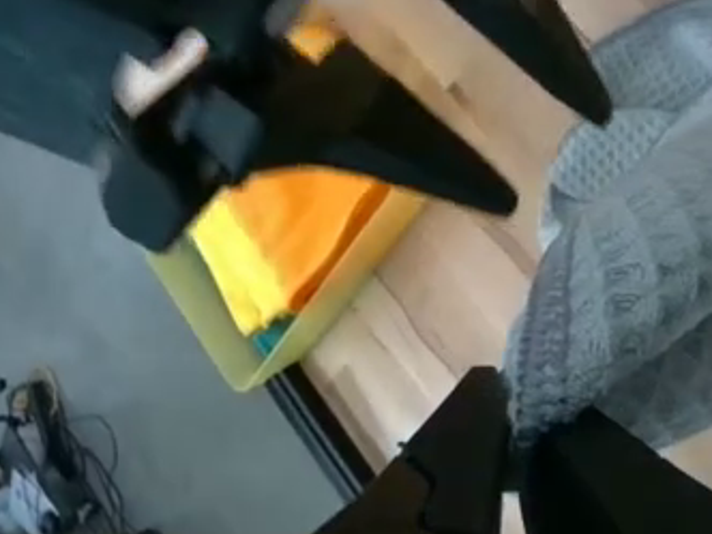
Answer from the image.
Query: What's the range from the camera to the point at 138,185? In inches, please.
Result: about 7.6 inches
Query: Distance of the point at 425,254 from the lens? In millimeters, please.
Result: about 491 millimeters
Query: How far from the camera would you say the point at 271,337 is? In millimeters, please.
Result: about 560 millimeters
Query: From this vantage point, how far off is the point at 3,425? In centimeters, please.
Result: about 337.9 centimeters
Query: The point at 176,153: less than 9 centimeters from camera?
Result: nope
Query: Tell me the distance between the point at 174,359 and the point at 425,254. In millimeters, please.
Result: about 2142 millimeters
